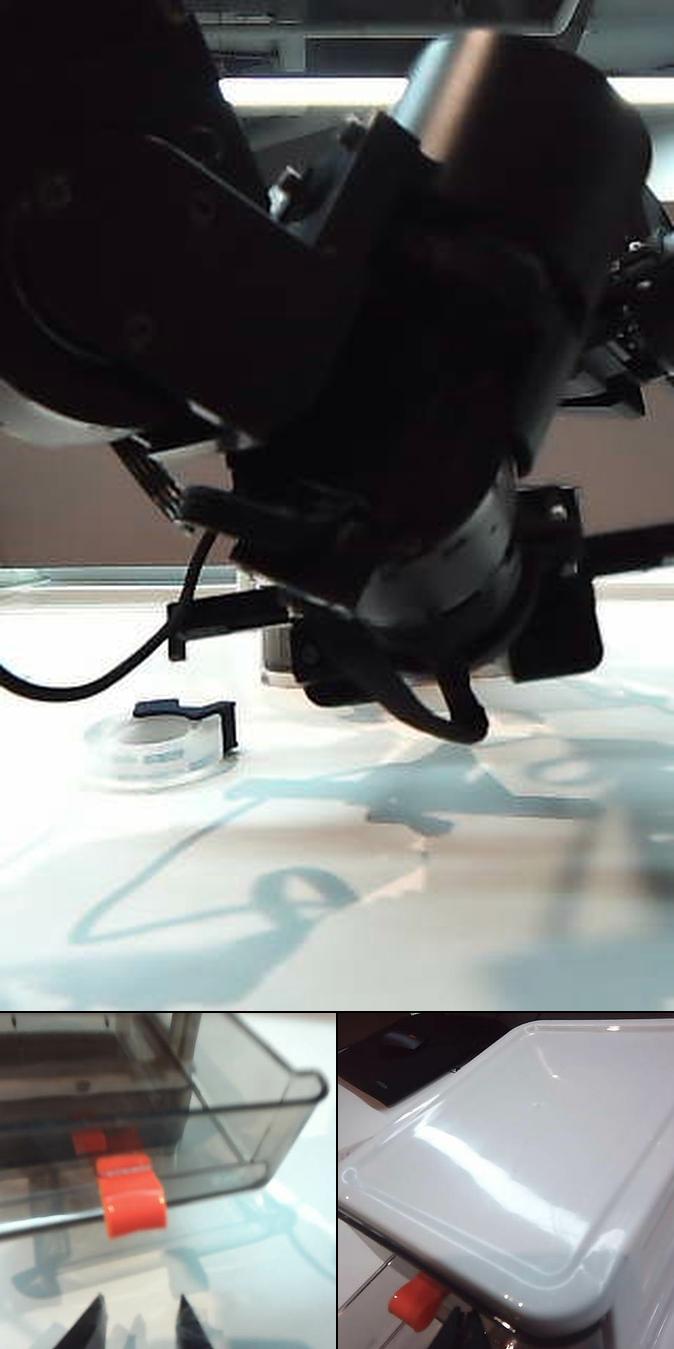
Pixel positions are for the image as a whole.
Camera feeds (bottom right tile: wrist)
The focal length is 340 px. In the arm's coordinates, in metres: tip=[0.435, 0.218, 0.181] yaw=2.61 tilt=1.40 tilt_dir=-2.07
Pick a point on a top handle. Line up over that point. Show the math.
Top handle: pixel (416, 1298)
Going straight down, the gripper lands at: (466, 1321)
Offset right in the image ~ -0.024 m
Offset up in the image ~ 0.017 m
Image right, in the arm's axes = (cos(yaw), sin(yaw)) = (cos(2.61), sin(2.61)) = (-0.862, 0.507)
Image up, in the arm's axes = (-sin(yaw), cos(yaw)) = (-0.507, -0.862)
Move = offset right * image right + offset up * image up = -0.024 * (-0.862, 0.507) + 0.017 * (-0.507, -0.862) = (0.012, -0.027) m
New position = tip + move = (0.435, 0.218) + (0.012, -0.027) = (0.447, 0.191) m
Distance to move = sqrt(0.012**2 + (-0.027)**2) = 0.030 m
Lined up to begin with (within 0.02 m)? 0.030 >= 0.02, so no
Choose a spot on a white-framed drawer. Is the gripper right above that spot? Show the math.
White-framed drawer: pixel (553, 1162)
Going straight down, the gripper lands at: (466, 1321)
Offset right in the image ~ 0.031 m
Offset up in the image ~ 0.050 m
Image right, in the arm's axes = (cos(yaw), sin(yaw)) = (cos(2.61), sin(2.61)) = (-0.862, 0.507)
Image up, in the arm's axes = (-sin(yaw), cos(yaw)) = (-0.507, -0.862)
Move = offset right * image right + offset up * image up = 0.031 * (-0.862, 0.507) + 0.050 * (-0.507, -0.862) = (-0.052, -0.027) m
New position = tip + move = (0.435, 0.218) + (-0.052, -0.027) = (0.383, 0.191) m
Distance to move = sqrt((-0.052)**2 + (-0.027)**2) = 0.059 m
Lined up (within 0.02 m)? 0.059 >= 0.02, so no
